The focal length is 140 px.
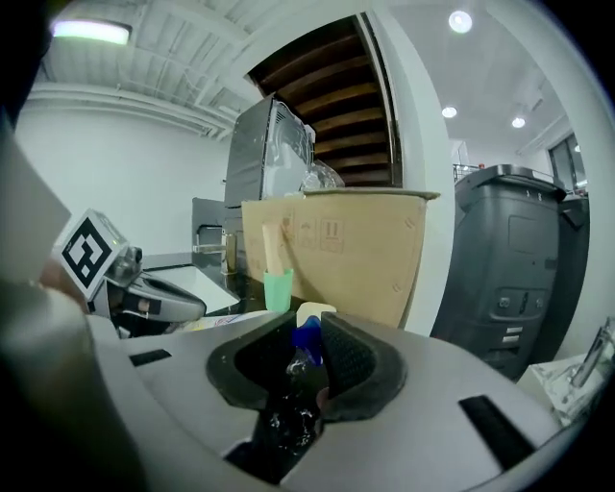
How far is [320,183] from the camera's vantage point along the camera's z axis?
1.547ft

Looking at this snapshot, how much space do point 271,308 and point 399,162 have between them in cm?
228.8

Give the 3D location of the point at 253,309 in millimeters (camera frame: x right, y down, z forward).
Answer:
(-127, 154, 303)

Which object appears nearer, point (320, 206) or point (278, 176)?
point (320, 206)

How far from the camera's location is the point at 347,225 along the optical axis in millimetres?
272

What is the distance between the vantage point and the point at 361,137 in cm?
149.7

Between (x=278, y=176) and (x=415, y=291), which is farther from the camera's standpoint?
(x=278, y=176)

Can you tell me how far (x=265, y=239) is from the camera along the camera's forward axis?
1.081ft

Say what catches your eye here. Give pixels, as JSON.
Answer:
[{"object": "blue cap", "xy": [306, 339]}]

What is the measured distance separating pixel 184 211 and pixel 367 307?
104.46 inches

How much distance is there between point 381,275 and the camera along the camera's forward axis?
0.26 metres

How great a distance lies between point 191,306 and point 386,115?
191.9 centimetres

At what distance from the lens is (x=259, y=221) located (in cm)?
41.7

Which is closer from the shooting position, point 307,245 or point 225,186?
point 307,245

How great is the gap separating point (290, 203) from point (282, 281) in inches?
6.98

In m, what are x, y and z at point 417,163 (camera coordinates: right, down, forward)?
(0.442, -0.320, 0.473)

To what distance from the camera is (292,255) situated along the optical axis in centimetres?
36.2

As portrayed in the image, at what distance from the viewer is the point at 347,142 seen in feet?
5.25
